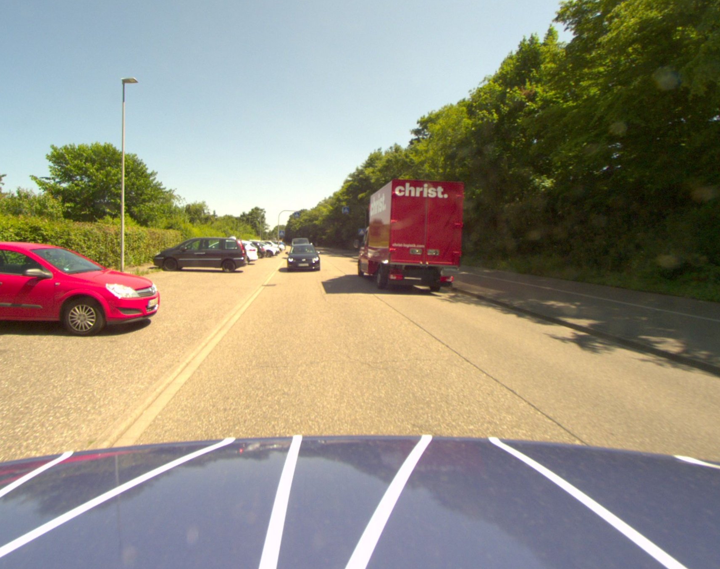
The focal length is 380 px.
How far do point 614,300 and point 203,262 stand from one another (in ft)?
51.6

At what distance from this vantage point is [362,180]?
50265mm

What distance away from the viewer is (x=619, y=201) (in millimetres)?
15448

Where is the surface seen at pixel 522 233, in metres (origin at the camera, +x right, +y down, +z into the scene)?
(8.25, -2.81, 21.70)

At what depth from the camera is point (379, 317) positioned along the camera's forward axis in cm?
894

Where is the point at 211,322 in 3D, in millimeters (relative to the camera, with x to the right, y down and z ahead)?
(-3197, 815, 7793)

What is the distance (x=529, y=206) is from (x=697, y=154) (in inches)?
298

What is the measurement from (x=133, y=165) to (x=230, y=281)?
850 inches

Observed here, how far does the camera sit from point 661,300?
11.6 meters

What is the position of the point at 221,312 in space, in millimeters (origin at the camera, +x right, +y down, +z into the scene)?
(-3400, 690, 8935)

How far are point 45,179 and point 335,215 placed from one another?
4635 centimetres

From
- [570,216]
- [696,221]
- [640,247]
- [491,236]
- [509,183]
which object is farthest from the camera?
[491,236]

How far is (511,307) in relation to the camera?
1101cm

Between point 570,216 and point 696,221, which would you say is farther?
point 570,216

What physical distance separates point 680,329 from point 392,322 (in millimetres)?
5459

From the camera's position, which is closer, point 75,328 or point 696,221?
point 75,328

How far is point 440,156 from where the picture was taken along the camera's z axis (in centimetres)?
3853

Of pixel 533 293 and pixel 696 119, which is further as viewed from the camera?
pixel 533 293

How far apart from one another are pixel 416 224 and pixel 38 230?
11457mm

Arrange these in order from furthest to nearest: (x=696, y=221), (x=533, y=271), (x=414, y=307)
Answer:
(x=533, y=271) → (x=696, y=221) → (x=414, y=307)

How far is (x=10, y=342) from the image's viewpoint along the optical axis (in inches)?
214

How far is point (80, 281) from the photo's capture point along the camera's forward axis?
223 inches

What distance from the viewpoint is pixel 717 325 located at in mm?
9084
